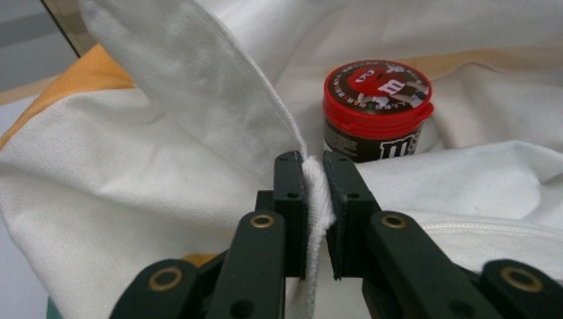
I want to know how far the jar seen at (377, 110) is from the camera. Roughly is fine. Tell me briefly.
The camera sees the jar seen at (377, 110) at a depth of 16 cm.
Could you tell me whether the jar seen at (377, 110) would fit into a gap 3.3 cm wide?
No
